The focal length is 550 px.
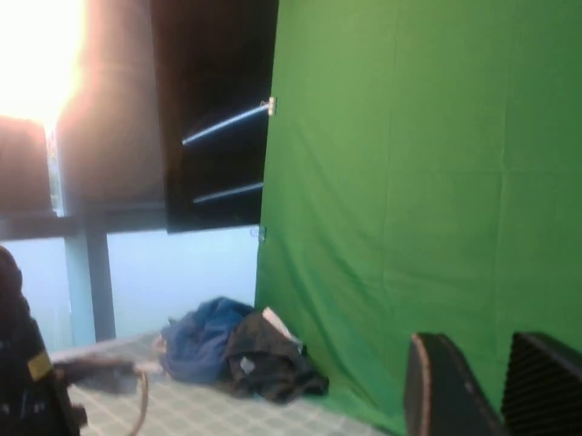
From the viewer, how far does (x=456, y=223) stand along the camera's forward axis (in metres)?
0.774

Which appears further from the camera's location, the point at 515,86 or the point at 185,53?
the point at 185,53

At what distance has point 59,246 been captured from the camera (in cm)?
119.3

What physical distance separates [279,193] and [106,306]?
500 mm

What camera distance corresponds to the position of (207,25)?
1315mm

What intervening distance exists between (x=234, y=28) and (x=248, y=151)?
0.278 m

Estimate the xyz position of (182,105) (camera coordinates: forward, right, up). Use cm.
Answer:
(139.7, -27.5, 28.7)

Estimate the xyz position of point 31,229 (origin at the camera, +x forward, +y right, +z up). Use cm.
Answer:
(115.9, -54.8, -2.4)

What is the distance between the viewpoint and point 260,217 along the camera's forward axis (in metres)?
1.157

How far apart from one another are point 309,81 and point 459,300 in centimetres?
48.7

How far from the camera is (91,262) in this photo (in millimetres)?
1239

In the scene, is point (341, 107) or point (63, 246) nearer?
point (341, 107)

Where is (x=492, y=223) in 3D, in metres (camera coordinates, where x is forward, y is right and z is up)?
(0.732, 0.266, -0.007)

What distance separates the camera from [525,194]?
0.696m

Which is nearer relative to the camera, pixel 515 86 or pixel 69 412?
pixel 69 412

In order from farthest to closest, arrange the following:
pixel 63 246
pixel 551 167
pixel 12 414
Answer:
1. pixel 63 246
2. pixel 551 167
3. pixel 12 414

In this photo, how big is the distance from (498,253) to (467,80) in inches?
9.47

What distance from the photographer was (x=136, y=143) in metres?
1.304

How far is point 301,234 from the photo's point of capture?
1.043m

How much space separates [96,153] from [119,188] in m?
0.092

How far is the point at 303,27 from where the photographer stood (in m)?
1.034

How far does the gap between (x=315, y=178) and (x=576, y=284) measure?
48.1cm

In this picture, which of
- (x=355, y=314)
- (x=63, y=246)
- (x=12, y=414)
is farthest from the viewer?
(x=63, y=246)
